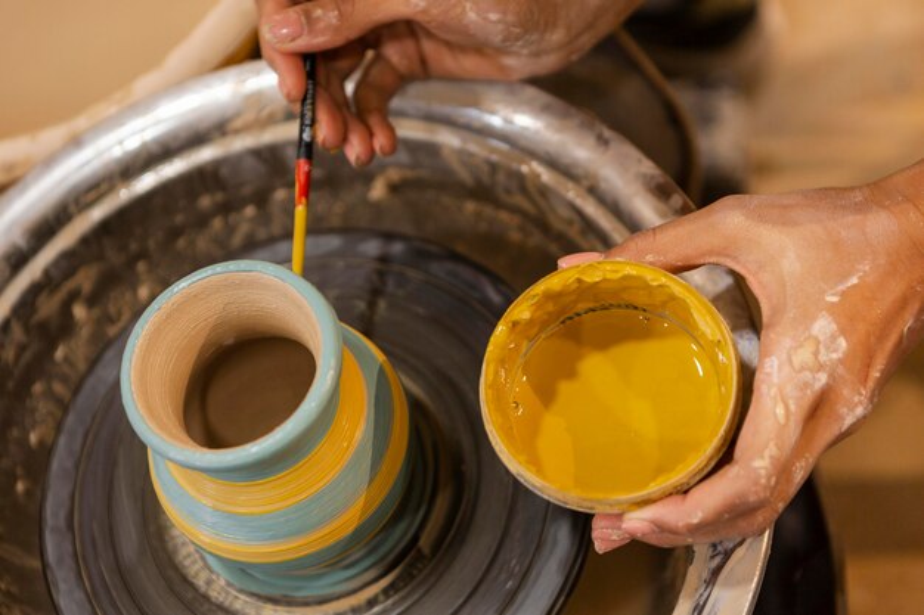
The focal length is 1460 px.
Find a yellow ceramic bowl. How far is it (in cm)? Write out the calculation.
Location: (608, 385)
Edge pixels: (484, 418), (735, 356)
Span in the image = sqrt((735 - 484)^2 + (418 - 356)^2) = 259 px
Physical span ≈ 10.7 cm
Distance = focal length * physical span / span in the image = 1460 * 10.7 / 259 = 60.3 cm
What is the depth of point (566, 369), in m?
0.618
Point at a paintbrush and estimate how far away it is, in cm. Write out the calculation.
Location: (304, 162)
Edge pixels: (295, 272), (310, 53)
Span in the image = sqrt((310 - 295)^2 + (272 - 53)^2) = 220 px
Physical span ≈ 10.2 cm
Distance = focal length * physical span / span in the image = 1460 * 10.2 / 220 = 67.7 cm
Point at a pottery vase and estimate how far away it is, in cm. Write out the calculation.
Location: (290, 468)
Edge pixels: (183, 279), (357, 583)
Span in the image = sqrt((357 - 183)^2 + (583 - 279)^2) = 350 px
Physical span ≈ 14.6 cm
Distance = focal length * physical span / span in the image = 1460 * 14.6 / 350 = 60.9 cm
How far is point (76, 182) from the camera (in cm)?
74.0
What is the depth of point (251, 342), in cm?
66.2
